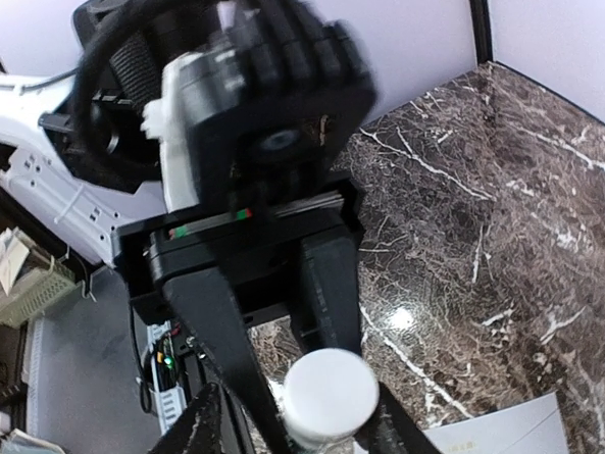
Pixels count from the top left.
> For this image, is the camera closer to the spot at 43,212 or not, when compared with the spot at 552,202?
No.
> Please estimate how far the spot at 401,219 lies from the spot at 271,250. A rough figure will do. Reply in plain English.
About 39 centimetres.
> Find the distance between the spot at 401,219 and the camera. A rough figure will do. Reply in plain English.
It's roughly 48 centimetres from the lens.
> depth from camera for the spot at 391,246
A rough figure will do. Reply in plain English.
It's roughly 46 centimetres from the lens.
> Depth to the spot at 271,250, please. A rough figure will do. Reply in plain English.
Depth: 12 centimetres.
> Quick one: depth of the spot at 559,148? A rough figure will do. Reply in plain English.
I'd say 44 centimetres.
> What's the depth to the spot at 561,410? A rough figure will do. Reply in plain English.
Roughly 26 centimetres from the viewpoint.
> how far away is the spot at 43,212 from the spot at 552,202
A rough figure will do. Reply in plain English.
Roughly 86 centimetres in a straight line.
